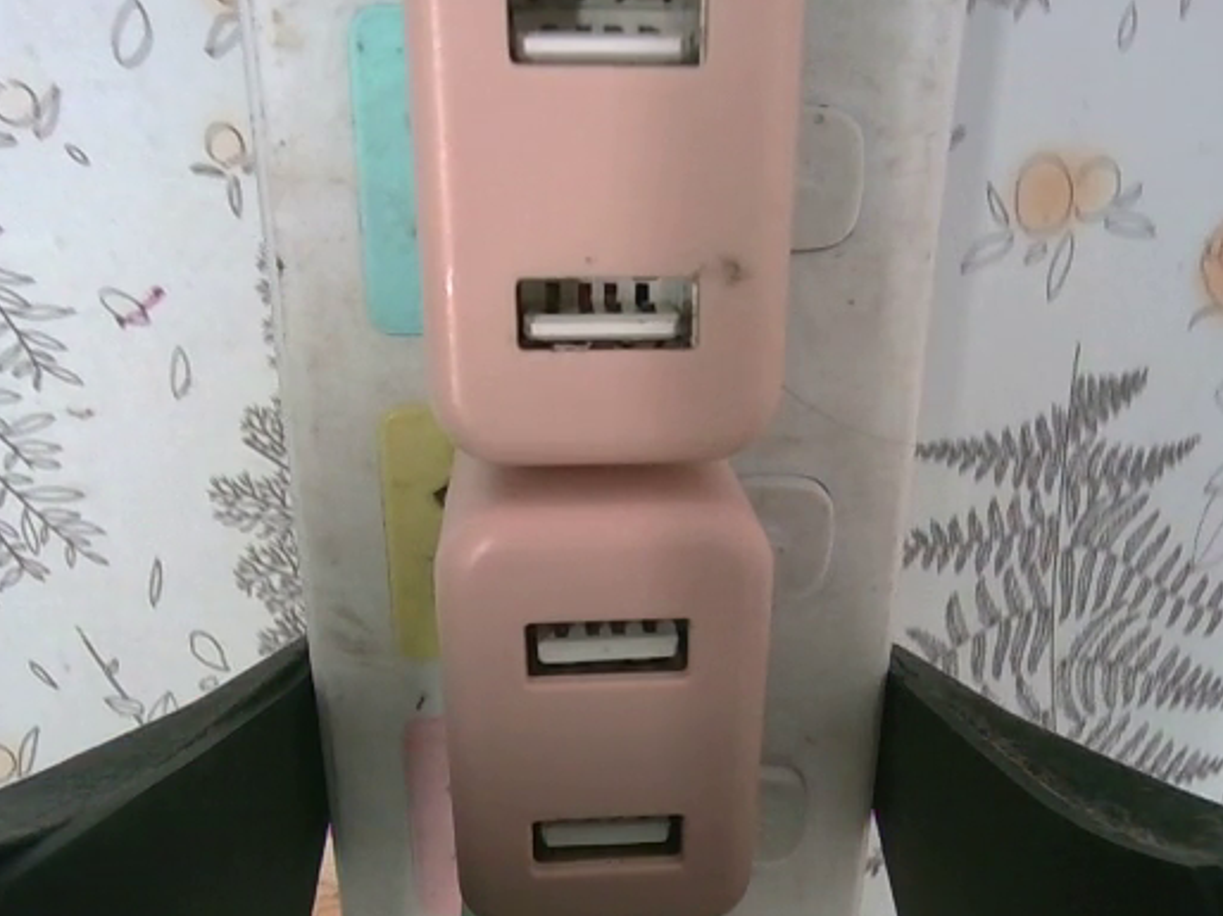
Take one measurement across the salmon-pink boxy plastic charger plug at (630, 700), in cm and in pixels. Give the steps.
True size: about 3.0 cm
Edge pixels: (447, 692), (763, 706)
Size in pixels = sqrt((763 - 447)^2 + (706 - 692)^2) = 316 px
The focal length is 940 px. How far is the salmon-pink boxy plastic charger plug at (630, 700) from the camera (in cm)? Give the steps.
Depth = focal length * true size / size in pixels = 940 * 3.0 / 316 = 8.9 cm
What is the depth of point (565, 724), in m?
0.090
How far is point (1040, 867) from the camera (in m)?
0.086
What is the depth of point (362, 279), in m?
0.107
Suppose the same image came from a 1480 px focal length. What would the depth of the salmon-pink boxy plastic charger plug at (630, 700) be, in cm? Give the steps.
Depth = focal length * true size / size in pixels = 1480 * 3.0 / 316 = 14.1 cm
